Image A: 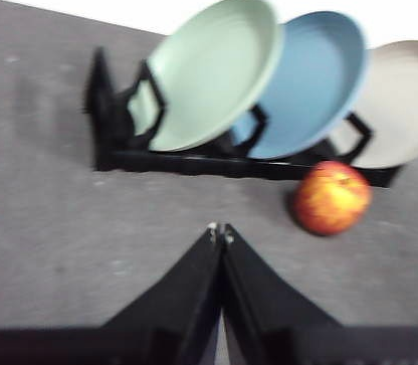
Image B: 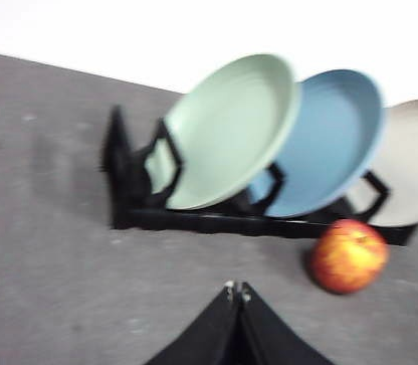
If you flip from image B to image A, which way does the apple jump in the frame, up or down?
up
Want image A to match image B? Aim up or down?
up
